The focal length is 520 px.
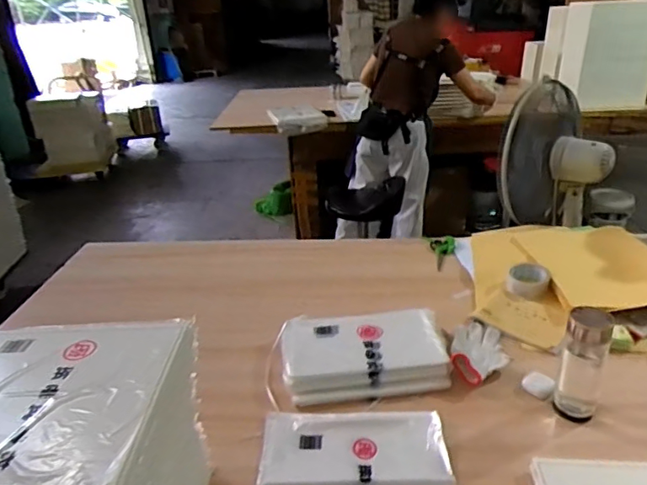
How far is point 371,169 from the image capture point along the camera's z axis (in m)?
2.94

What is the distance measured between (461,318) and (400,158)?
177.2 cm

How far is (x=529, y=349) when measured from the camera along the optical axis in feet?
3.52

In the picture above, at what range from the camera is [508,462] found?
0.81 m

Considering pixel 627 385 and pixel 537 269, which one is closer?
pixel 627 385

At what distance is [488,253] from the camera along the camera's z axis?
1.39 m

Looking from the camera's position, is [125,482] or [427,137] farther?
[427,137]

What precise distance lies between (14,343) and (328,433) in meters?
0.50

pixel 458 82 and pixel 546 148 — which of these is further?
pixel 458 82

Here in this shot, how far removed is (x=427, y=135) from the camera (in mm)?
2735

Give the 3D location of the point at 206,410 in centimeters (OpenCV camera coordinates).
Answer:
(-21.0, 30.2, 93.4)

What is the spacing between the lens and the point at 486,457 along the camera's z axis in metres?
0.82

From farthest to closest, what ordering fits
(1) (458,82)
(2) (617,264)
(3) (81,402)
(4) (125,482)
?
1. (1) (458,82)
2. (2) (617,264)
3. (3) (81,402)
4. (4) (125,482)

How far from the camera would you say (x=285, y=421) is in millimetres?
894

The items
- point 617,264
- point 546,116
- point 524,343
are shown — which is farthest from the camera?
point 546,116

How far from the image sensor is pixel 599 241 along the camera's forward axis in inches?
53.08

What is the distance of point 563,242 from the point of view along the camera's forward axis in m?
1.39

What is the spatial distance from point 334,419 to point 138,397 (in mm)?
437

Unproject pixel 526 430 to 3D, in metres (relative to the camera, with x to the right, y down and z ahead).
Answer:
(0.341, 0.316, 0.873)

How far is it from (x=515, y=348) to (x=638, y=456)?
11.43 inches

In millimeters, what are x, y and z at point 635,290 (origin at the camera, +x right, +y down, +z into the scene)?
(677, 103, 1127)

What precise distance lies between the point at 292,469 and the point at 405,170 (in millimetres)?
2201

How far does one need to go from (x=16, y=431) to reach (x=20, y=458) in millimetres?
42
